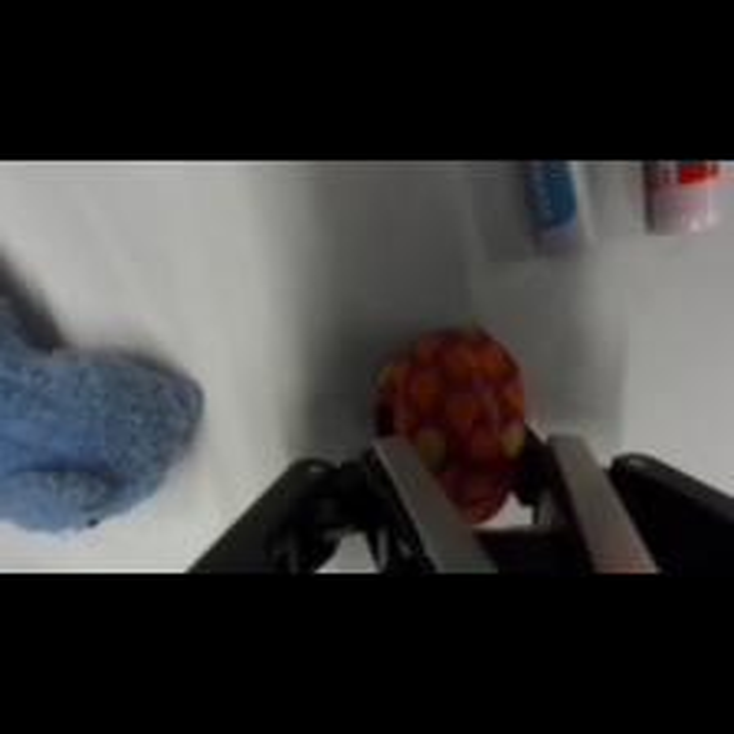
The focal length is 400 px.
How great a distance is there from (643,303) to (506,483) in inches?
3.77

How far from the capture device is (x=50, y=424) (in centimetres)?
11.9

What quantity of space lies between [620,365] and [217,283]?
0.540ft

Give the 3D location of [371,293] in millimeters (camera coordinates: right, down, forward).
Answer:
(1, -31, 155)

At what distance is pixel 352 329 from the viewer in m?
0.16

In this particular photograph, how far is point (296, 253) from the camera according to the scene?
15.2 cm

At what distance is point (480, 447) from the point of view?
0.12 m

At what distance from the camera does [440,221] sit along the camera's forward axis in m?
0.15

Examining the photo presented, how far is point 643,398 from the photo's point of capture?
164 millimetres

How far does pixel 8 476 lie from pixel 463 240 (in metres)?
0.16

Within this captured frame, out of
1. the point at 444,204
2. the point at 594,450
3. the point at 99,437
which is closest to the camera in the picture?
the point at 99,437

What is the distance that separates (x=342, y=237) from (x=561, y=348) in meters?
0.10

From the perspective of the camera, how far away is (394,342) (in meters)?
0.16

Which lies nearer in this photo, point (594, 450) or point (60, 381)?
point (60, 381)

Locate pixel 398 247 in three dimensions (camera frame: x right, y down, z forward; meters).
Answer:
(0.011, -0.048, 0.151)

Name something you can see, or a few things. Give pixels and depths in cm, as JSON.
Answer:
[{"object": "red ball", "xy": [453, 417], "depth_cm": 11.9}, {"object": "table", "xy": [296, 280], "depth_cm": 15.4}]

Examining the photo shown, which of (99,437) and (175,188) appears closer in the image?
(99,437)

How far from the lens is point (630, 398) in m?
0.16
